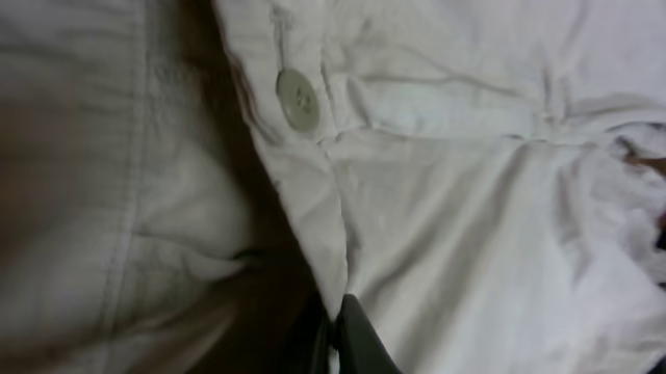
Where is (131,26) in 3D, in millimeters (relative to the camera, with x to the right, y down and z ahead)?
(-53, -43, 88)

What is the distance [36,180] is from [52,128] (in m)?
0.013

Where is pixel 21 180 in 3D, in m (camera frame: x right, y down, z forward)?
(-0.072, -0.002, 0.077)

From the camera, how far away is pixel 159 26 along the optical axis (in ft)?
0.302

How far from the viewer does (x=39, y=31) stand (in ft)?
0.250

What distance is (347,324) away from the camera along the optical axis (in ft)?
0.235

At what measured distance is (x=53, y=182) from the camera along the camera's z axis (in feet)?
0.264

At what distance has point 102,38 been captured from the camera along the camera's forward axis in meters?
0.085

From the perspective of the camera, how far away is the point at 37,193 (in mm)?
79

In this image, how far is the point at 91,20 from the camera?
0.272 feet

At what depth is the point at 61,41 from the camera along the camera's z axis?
8.0 cm

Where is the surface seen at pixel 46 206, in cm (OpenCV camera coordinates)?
(-6.9, 0.4, 8.0)

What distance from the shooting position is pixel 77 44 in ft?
0.271
